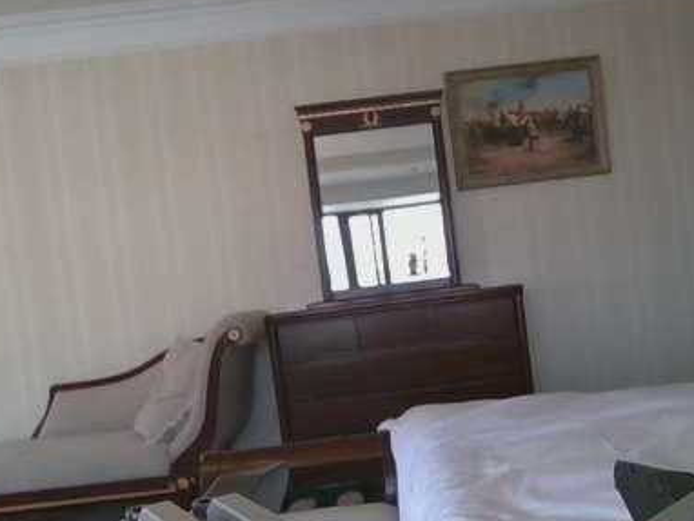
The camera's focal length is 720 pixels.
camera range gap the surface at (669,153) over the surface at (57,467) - 0.6 m.
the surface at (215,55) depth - 3.8 m.
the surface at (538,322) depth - 3.6 m.
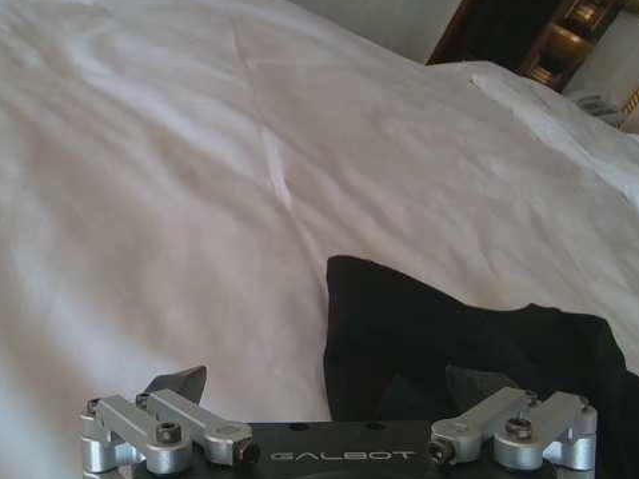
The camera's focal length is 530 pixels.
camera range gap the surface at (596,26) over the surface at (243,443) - 2.1 m.
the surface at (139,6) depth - 0.7 m.
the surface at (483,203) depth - 0.6 m.
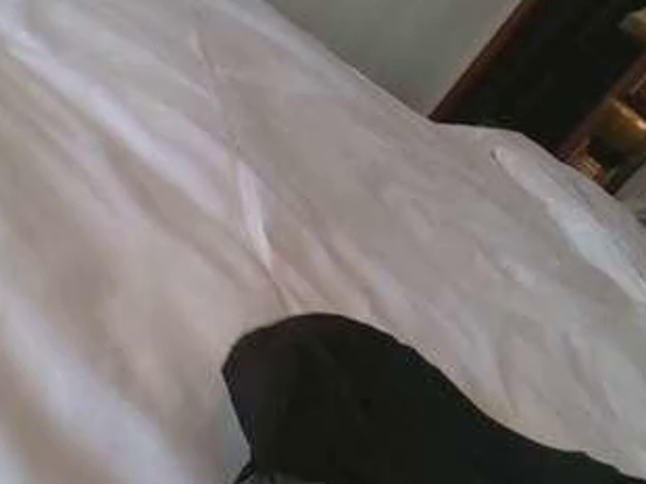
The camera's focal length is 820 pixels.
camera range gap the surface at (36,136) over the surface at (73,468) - 0.2 m.
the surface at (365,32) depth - 3.6 m.
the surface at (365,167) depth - 0.8 m.
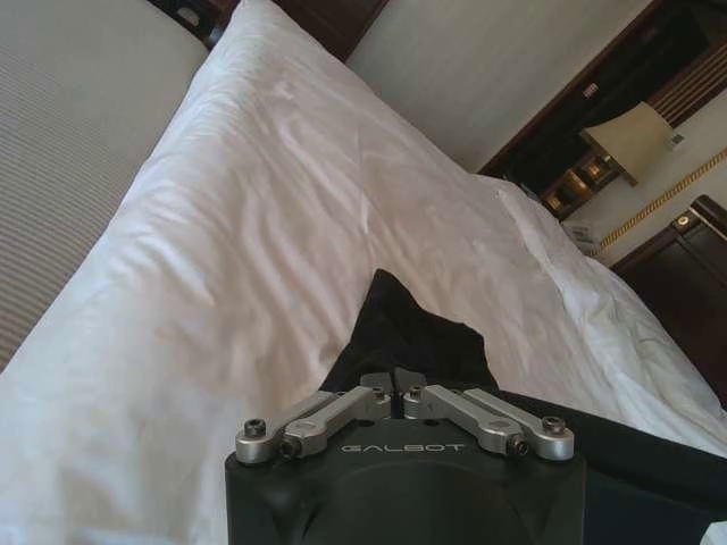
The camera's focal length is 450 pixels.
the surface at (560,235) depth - 1.9 m.
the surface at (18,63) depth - 0.7 m.
